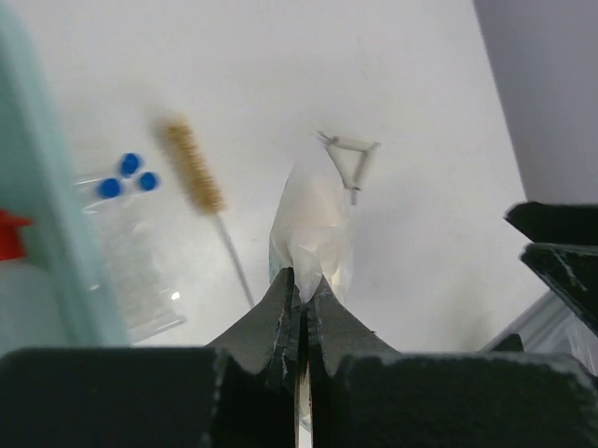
Question: For the spot at pixel [14, 298] and the spot at pixel [582, 191], whose distance to the camera is larger?
Answer: spot at pixel [582, 191]

Question: If I'm looking through this camera, how far away is the spot at pixel [360, 56] in mm? Number only.
Answer: 504

Question: Which is the closer of the two, the spot at pixel [171, 296] or the spot at pixel [489, 32]?
Answer: spot at pixel [171, 296]

Question: How far away from the viewer does the spot at pixel [194, 135] sit in mm? Number only.
Answer: 382

Question: how far away is the spot at pixel [43, 133] from the camera in this shot
(Unit: mm) Number only.
Answer: 192

